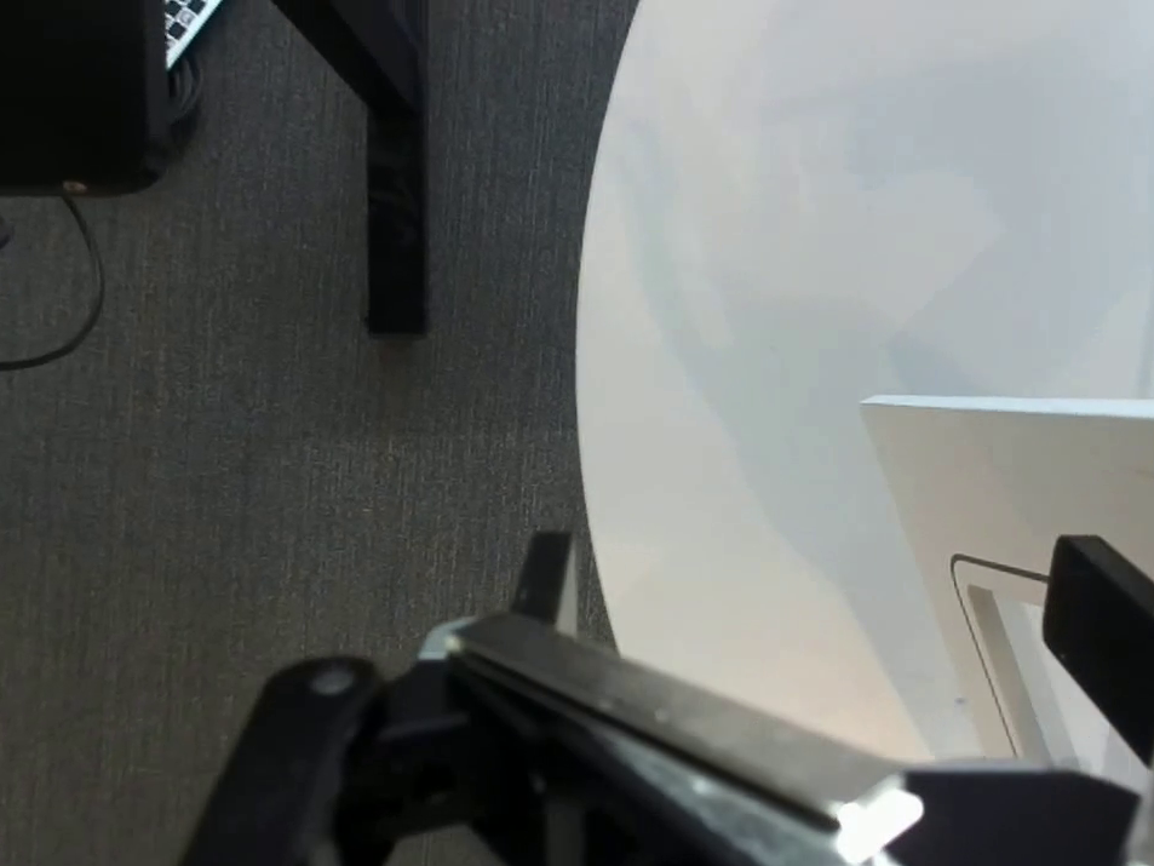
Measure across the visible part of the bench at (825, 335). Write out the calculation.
Physical size ≈ 26.6 cm
Edges: (578, 289), (1133, 394)
Apparent size = √((1133 − 578)² + (394 − 289)²) = 565 px
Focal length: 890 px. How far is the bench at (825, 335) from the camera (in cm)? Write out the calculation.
Depth = focal length × physical size ÷ apparent size = 890 × 26.6 ÷ 565 = 41.9 cm
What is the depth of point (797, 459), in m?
0.425
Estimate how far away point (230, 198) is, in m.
1.112
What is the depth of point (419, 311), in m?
1.108
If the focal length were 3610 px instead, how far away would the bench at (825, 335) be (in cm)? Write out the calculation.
Depth = focal length × physical size ÷ apparent size = 3610 × 26.6 ÷ 565 = 170.0 cm
